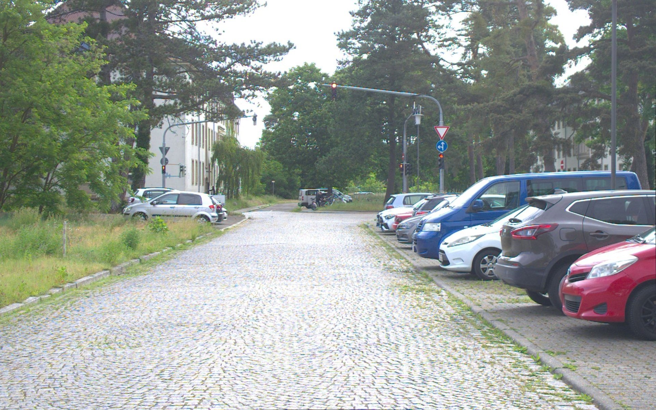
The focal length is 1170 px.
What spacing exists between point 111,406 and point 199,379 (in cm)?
127

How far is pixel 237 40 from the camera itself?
71.3m

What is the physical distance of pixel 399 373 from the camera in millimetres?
9811

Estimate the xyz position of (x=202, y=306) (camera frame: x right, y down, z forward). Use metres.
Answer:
(-1.64, 1.39, 15.55)

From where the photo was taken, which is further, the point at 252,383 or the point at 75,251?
the point at 75,251

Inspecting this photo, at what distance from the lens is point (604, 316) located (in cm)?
1233

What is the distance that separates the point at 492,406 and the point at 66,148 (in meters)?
36.4

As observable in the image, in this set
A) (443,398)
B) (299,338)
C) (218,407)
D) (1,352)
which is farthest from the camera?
(299,338)

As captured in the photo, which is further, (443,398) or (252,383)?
(252,383)

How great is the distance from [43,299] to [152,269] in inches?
290

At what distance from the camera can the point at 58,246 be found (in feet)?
77.7

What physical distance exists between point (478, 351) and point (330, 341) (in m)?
1.52

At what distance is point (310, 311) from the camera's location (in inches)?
576

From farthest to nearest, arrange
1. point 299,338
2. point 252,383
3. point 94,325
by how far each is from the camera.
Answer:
point 94,325, point 299,338, point 252,383

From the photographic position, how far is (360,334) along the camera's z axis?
12474 mm

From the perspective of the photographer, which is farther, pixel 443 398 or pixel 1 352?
pixel 1 352

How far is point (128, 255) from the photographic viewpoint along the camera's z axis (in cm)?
2355

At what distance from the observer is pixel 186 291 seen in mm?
18029

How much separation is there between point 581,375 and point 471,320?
485 cm

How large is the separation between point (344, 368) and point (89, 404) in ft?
8.16

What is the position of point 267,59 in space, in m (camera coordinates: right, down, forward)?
(-3.49, -8.36, 69.85)

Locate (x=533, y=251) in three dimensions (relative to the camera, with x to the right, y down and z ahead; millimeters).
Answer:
(2656, 645, 14941)

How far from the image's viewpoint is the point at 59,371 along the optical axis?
10.0 m
